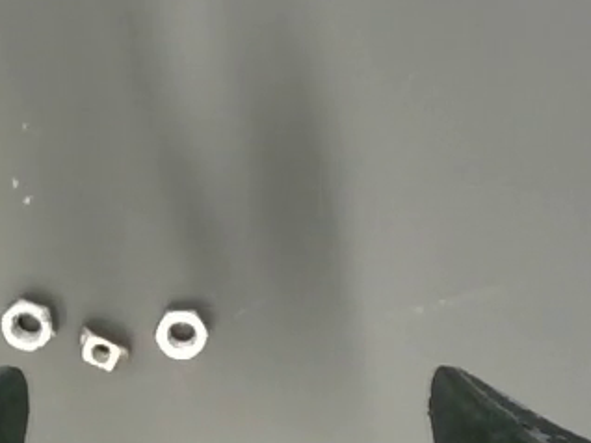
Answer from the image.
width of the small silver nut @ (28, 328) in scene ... 14 millimetres
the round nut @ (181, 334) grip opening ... 14 millimetres
